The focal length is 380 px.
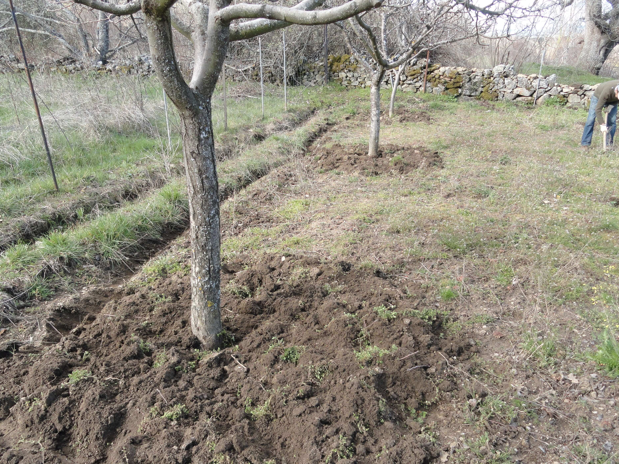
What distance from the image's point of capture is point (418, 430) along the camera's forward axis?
2.39 m

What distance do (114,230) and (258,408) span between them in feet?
10.8

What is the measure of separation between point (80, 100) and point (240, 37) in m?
7.74

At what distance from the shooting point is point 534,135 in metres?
9.38

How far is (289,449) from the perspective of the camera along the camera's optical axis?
2254 mm

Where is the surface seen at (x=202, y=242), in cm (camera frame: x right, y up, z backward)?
(-76, -7, -271)

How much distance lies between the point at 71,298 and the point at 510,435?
153 inches

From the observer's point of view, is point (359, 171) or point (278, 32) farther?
point (278, 32)

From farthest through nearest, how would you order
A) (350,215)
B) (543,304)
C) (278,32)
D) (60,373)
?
(278,32)
(350,215)
(543,304)
(60,373)

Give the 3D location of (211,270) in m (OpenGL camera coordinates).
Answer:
(-0.71, -0.28, -2.81)

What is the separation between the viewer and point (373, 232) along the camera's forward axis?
484 cm

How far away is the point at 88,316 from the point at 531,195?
6006mm

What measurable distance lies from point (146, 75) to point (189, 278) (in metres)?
11.1

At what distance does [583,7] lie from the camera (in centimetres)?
1865

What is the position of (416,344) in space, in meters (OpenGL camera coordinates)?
(0.84, -0.88, -3.01)

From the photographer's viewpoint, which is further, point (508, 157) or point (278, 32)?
point (278, 32)

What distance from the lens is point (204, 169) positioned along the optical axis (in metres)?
2.53

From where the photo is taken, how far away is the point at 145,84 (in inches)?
418

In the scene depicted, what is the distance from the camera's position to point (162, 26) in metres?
2.07

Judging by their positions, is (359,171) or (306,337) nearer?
(306,337)

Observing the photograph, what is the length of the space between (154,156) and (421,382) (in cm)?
659

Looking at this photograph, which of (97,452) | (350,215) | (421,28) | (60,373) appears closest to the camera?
(97,452)

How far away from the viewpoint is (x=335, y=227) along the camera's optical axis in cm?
501
